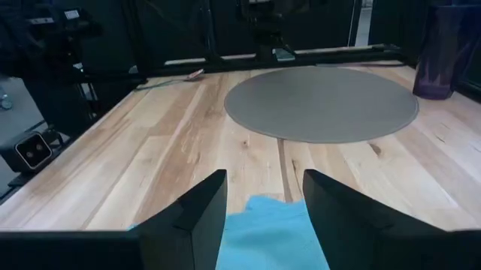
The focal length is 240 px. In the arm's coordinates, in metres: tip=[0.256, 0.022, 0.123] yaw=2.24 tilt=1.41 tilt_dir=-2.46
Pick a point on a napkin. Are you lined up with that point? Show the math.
Napkin: pixel (268, 232)
Spot straight below the gripper: below the image
Error right in the image ≈ 0.004 m
Error up in the image ≈ 0.072 m
Image right, in the arm's axes = (cos(yaw), sin(yaw)) = (cos(2.24), sin(2.24)) = (-0.620, 0.784)
Image up, in the arm's axes = (-sin(yaw), cos(yaw)) = (-0.784, -0.620)
Move = error right × image right + error up × image up = 0.004 × (-0.620, 0.784) + 0.072 × (-0.784, -0.620) = (-0.059, -0.042) m
Target = tip + move = (0.256, 0.022) + (-0.059, -0.042) = (0.197, -0.020) m
Distance to move = √((-0.059)² + (-0.042)²) = 0.072 m
Lined up (within 0.02 m)? 0.072 ≥ 0.02, so no
